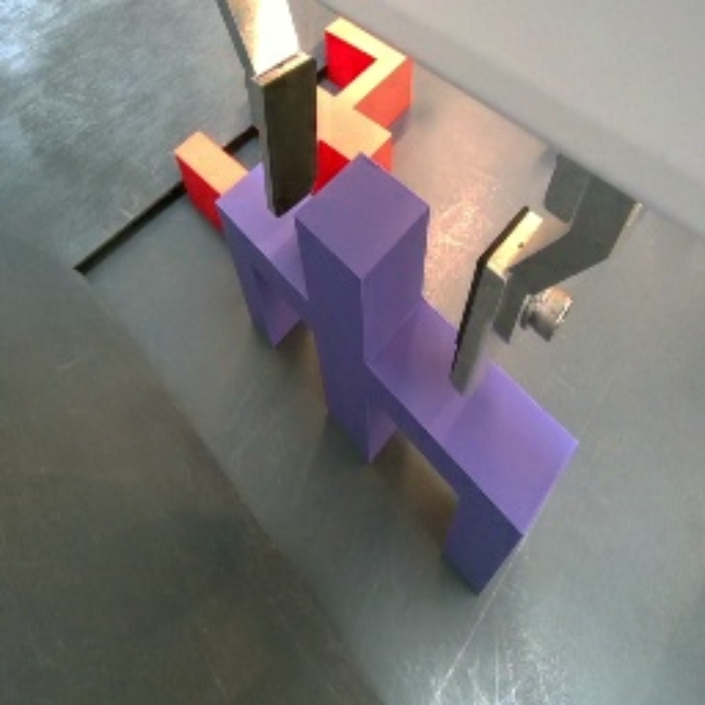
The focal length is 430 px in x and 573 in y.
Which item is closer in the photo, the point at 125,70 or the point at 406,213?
the point at 406,213

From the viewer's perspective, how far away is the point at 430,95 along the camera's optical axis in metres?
0.33

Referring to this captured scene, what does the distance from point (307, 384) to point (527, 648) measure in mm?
132

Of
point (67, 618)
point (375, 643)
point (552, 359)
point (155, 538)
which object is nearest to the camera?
point (67, 618)

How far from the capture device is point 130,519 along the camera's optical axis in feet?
0.50

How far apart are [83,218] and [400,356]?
22.2 centimetres

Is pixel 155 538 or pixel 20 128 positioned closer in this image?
pixel 155 538

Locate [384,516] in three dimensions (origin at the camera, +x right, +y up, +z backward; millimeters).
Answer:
(18, -54, -194)

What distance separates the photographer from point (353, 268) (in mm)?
123

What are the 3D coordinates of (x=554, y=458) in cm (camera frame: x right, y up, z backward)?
(6.4, -2.4, -13.1)

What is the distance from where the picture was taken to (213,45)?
0.30 m

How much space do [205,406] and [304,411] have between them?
5.2 cm

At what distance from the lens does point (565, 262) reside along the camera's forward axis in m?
0.10

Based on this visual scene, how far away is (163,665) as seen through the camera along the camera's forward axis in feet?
0.40

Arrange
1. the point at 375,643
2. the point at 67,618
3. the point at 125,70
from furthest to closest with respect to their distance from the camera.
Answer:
the point at 125,70 > the point at 375,643 > the point at 67,618

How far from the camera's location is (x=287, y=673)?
0.469ft

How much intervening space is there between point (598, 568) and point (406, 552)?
0.264 ft

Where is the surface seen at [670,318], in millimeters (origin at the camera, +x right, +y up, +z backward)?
(175, 15, -229)

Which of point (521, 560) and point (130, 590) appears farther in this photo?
point (521, 560)

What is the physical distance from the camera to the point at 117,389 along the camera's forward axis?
0.652 ft

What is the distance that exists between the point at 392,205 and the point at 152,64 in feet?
0.75

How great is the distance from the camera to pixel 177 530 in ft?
0.53
